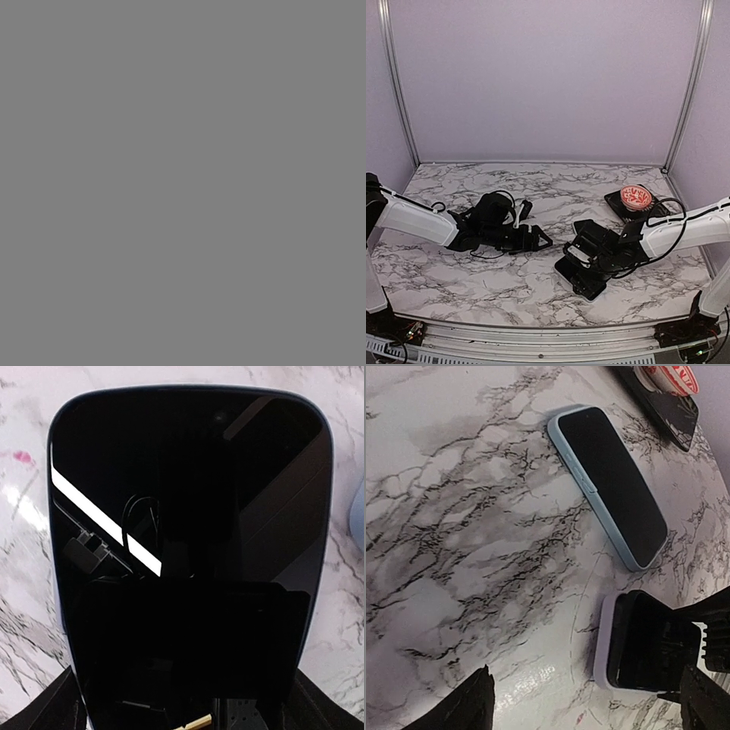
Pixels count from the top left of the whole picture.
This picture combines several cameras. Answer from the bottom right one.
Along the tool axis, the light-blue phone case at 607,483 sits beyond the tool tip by 15 cm.
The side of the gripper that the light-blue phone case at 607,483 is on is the right.
